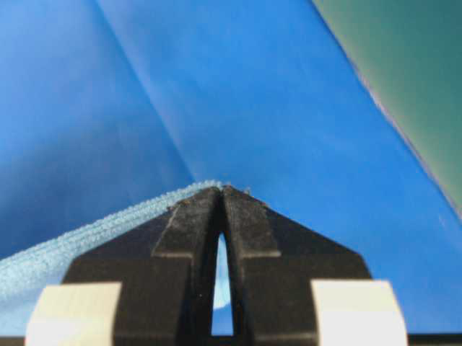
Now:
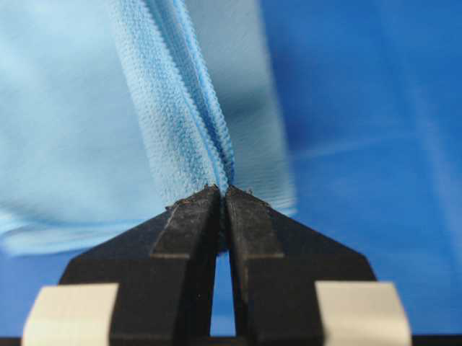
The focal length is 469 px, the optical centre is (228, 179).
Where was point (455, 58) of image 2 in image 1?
[217, 145]
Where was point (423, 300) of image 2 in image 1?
out of view
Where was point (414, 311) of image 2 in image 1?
out of view
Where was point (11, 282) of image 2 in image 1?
out of view
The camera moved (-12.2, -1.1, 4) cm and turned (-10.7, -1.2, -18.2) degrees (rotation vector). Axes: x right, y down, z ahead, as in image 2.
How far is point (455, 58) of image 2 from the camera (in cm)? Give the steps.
Match in image 1: (217, 145)
Lens distortion: small
With the camera's turn undone = (217, 145) rotated by (10.7, 1.2, 18.2) degrees = (252, 56)
Disparity in x = 252 - 455 = -203 px
Pixels from centre = 252 - 228 = 24 px
Depth = (focal length * move right - pixels from centre * move ahead) / disparity = (469 * (-12.2) - 24 * 4) / (-203) = (-5721.8 - 96) / (-203) = -5817.8 / (-203) = 28.7 cm
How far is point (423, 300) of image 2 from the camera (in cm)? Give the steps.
Match in image 1: out of view, so can't triangulate
Estimated depth ~ 26.4 cm
